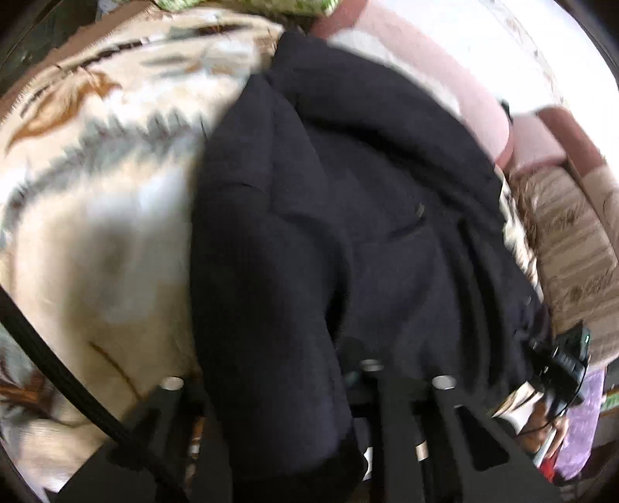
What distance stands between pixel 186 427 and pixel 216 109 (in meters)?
0.230

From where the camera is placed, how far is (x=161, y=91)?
152 millimetres

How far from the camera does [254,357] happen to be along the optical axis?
0.200 ft

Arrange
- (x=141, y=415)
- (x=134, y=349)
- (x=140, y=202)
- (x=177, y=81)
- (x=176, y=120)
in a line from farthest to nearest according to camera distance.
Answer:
1. (x=177, y=81)
2. (x=176, y=120)
3. (x=140, y=202)
4. (x=134, y=349)
5. (x=141, y=415)

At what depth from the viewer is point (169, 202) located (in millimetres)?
130

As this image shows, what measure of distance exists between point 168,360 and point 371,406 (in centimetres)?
10.2

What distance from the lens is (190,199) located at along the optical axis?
139 millimetres

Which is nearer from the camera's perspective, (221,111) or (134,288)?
(134,288)

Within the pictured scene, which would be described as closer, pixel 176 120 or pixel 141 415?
pixel 141 415

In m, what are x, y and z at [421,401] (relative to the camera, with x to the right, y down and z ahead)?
(0.038, 0.048, 0.062)

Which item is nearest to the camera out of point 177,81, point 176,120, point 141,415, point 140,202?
point 141,415

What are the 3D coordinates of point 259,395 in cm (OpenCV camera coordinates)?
(-1.3, 3.6, 5.4)

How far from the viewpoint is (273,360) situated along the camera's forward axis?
60 mm

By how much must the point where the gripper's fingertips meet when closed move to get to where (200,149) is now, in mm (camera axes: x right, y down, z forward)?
(-81, -117, 23)

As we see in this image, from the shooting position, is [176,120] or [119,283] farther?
[176,120]

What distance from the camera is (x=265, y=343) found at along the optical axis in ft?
0.207

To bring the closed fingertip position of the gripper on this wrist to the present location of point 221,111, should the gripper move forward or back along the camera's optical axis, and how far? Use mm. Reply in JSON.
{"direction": "forward", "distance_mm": 47}

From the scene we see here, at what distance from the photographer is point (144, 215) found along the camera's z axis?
11.9cm

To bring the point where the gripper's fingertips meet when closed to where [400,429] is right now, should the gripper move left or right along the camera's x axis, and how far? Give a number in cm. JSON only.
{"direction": "right", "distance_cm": 2.5}

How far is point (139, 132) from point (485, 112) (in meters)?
0.848

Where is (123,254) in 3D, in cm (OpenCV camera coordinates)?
(-10.7, -0.2, 10.7)

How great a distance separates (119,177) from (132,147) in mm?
28

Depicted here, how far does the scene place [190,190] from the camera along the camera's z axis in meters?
0.140

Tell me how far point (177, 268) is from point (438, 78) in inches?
27.96

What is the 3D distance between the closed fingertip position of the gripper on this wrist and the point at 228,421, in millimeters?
81

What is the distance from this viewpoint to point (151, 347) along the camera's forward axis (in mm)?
100
